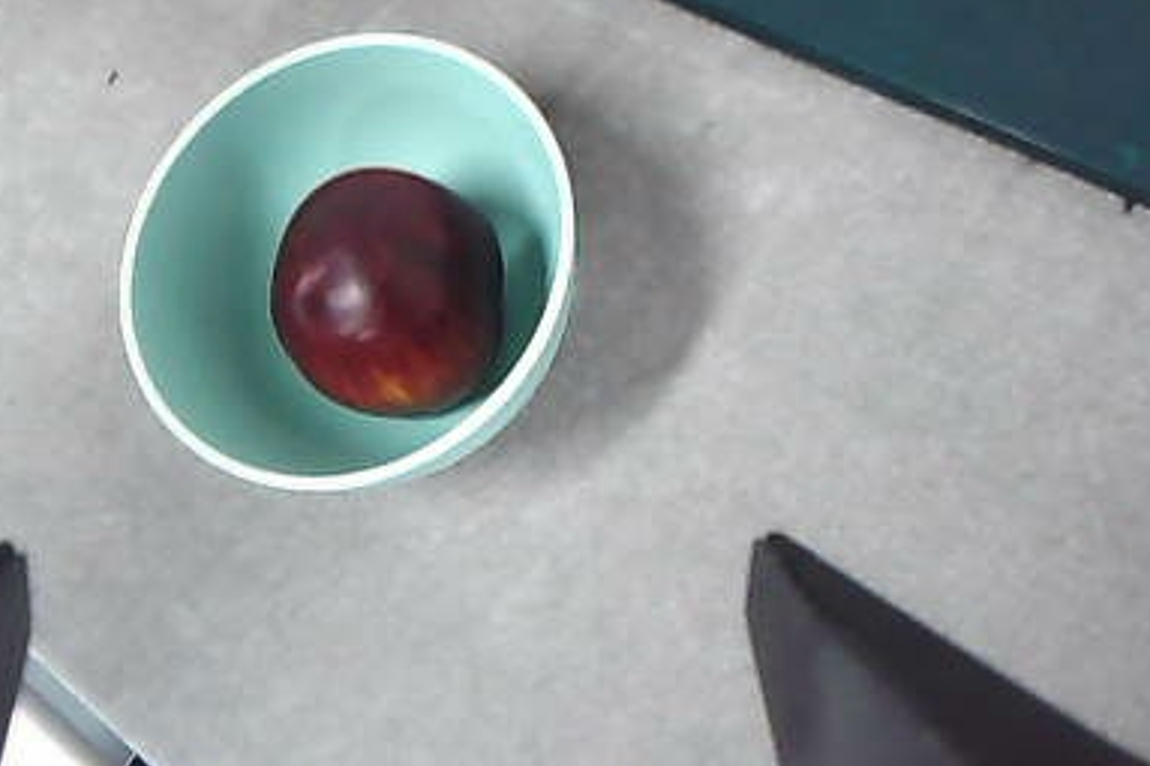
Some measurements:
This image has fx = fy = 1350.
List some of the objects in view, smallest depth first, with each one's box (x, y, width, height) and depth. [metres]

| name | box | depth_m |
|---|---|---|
| dark red apple | [270, 168, 234, 247] | 0.325 |
| mint green bowl | [120, 33, 457, 460] | 0.352 |

